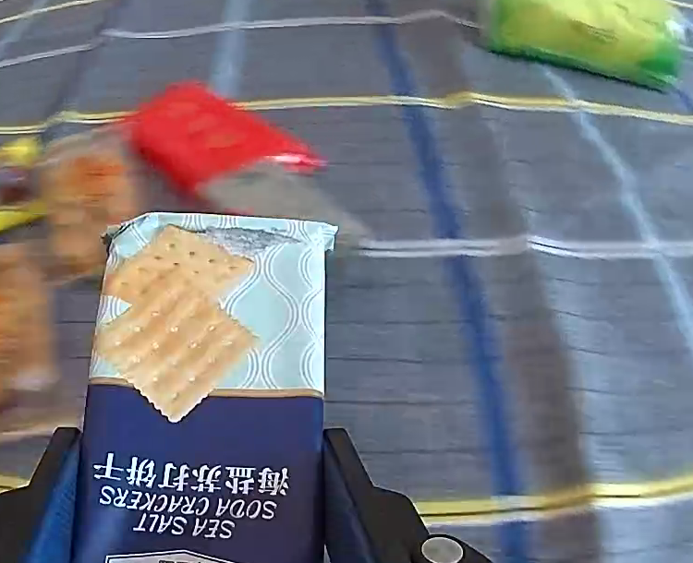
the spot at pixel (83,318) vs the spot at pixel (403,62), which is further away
The spot at pixel (403,62).

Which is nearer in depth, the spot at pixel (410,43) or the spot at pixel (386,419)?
The spot at pixel (386,419).

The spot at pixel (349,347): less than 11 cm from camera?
No.

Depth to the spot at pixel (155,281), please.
Approx. 12 cm.

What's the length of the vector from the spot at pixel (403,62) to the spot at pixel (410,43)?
Approx. 3 cm.

